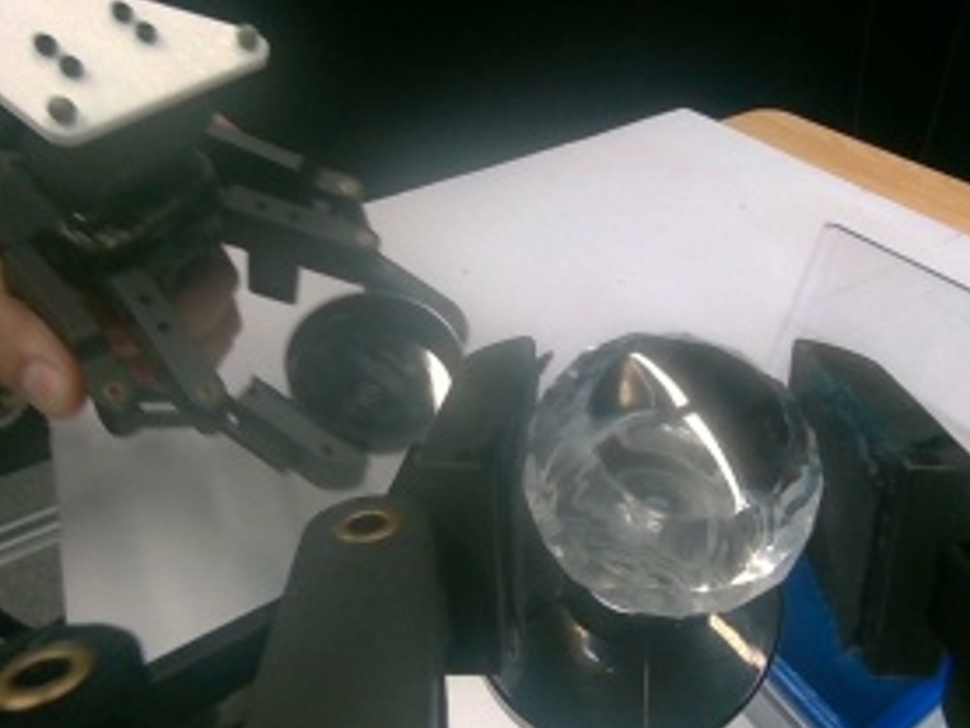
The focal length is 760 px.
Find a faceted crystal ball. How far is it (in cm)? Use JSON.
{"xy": [670, 460], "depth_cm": 8.8}
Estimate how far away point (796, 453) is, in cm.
8.9
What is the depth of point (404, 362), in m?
0.235
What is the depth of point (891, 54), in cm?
141.0
